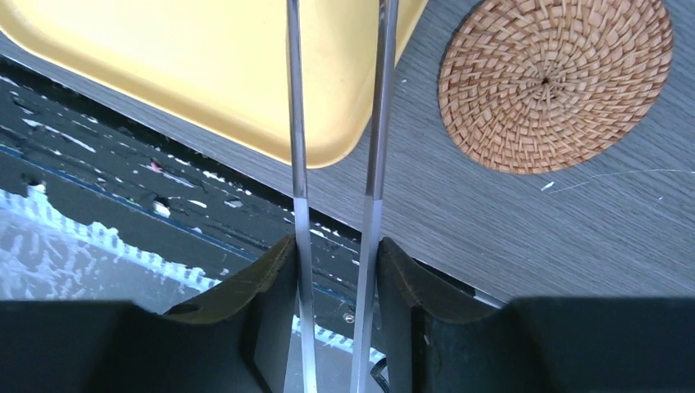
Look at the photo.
Splitting the image down the middle, would the right piece hold less or more of the woven coaster at 556,65 than the left piece?
(1) more
(2) less
(1)
If you swept your gaze across the photo from one side edge to the other, which edge, left or right, should you start from to reach the yellow tray at 192,55 as early as possible?
(1) left
(2) right
(1)
